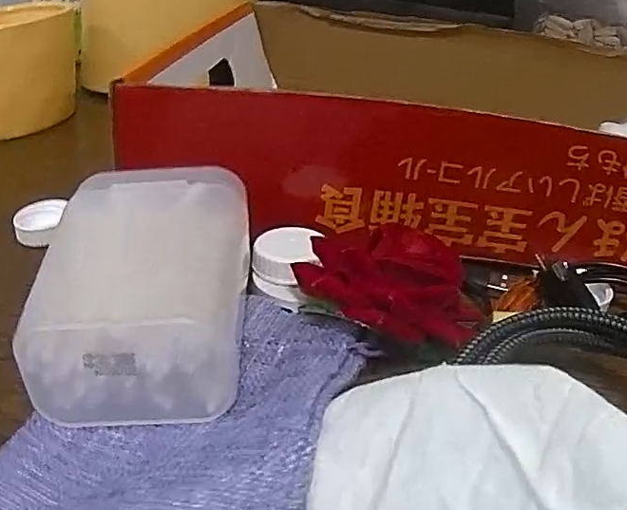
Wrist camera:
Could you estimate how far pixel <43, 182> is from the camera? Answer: Its depth is about 37.7cm.
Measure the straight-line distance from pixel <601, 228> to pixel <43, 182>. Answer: They're about 28.9cm apart.
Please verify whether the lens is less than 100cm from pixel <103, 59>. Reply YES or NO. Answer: YES.
